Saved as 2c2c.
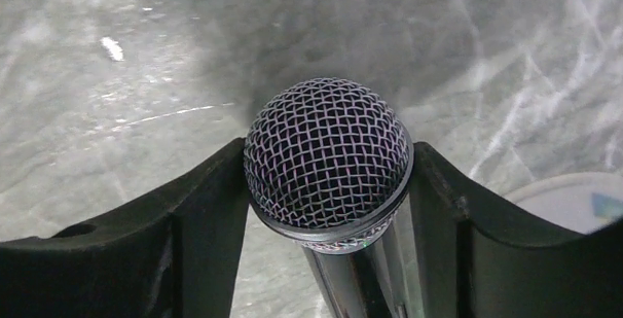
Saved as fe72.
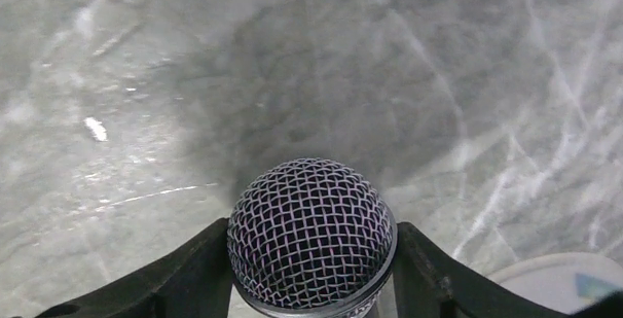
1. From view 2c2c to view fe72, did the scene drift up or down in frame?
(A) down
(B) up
A
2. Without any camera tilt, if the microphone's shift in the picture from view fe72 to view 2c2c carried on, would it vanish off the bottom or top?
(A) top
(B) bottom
A
